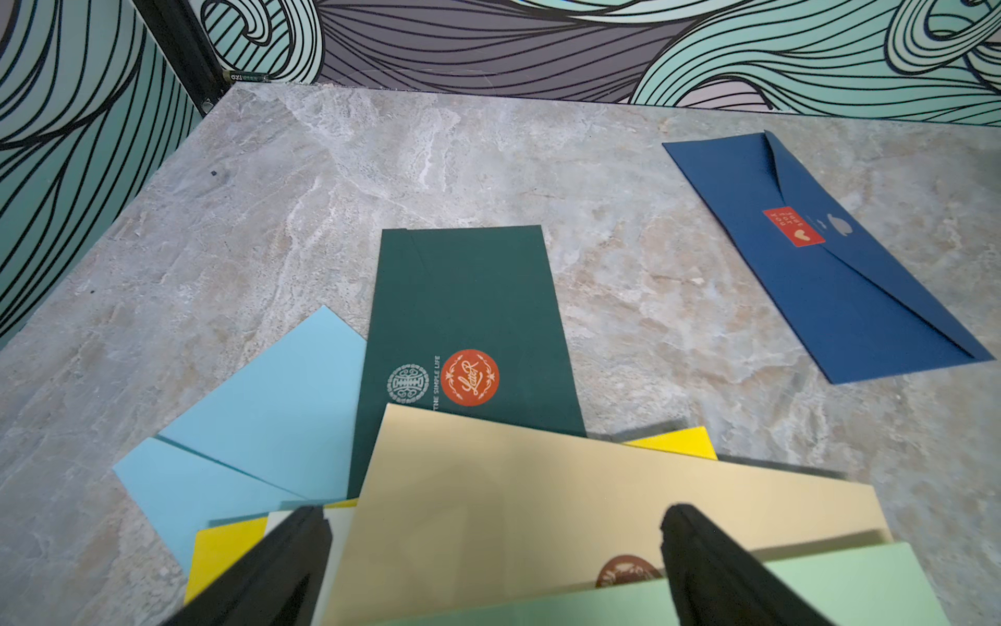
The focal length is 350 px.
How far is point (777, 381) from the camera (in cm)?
19.1
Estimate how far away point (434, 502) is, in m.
0.15
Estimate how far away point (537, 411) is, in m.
0.18
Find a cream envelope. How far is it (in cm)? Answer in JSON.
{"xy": [498, 514], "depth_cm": 15.1}
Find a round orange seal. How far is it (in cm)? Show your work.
Pixel: (471, 379)
Endpoints: (440, 377), (498, 377)
Span in pixels = 498 - 440 = 58 px
Actual span ≈ 3.1 cm
Distance = focal length × actual span / span in pixels = 350 × 3.1 / 58 = 18.7 cm
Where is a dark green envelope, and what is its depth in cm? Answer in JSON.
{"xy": [464, 283], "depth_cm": 21.7}
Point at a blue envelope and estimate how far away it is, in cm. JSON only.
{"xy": [870, 324], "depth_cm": 21.3}
